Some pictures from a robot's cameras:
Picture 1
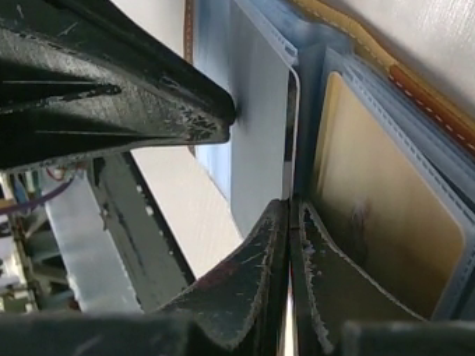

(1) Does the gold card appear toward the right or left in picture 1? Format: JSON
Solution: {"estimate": "right"}
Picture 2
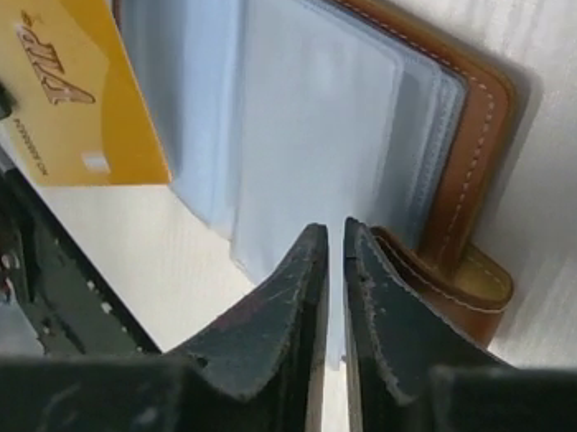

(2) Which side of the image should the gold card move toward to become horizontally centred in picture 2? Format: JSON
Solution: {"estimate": "right"}
